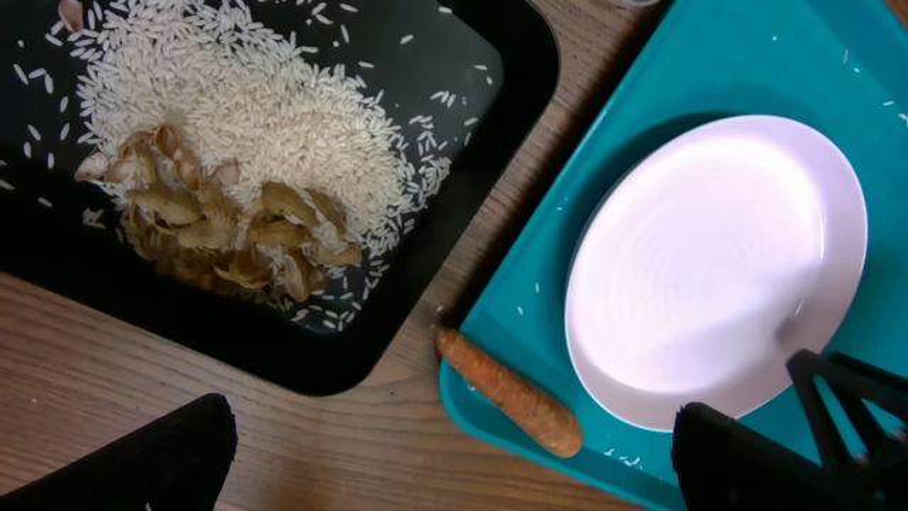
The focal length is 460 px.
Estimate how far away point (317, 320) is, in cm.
23.6
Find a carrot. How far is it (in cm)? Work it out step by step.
Pixel: (544, 418)
Opposite edges: (498, 405), (520, 377)
Size in pixels = √((520 − 498)² + (405 − 377)²) = 36 px
True size ≈ 1.8 cm
Distance from the camera = focal length × true size ÷ size in pixels = 460 × 1.8 ÷ 36 = 23.0 cm
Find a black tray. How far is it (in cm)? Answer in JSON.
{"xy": [67, 256], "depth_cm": 19.4}
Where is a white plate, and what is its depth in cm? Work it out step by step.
Pixel: (717, 268)
Opposite edges: (592, 395), (837, 150)
Size in pixels = √((837 − 592)² + (395 − 150)²) = 346 px
True size ≈ 18.6 cm
Distance from the camera = focal length × true size ÷ size in pixels = 460 × 18.6 ÷ 346 = 24.7 cm
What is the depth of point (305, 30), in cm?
19.5
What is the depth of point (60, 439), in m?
0.232
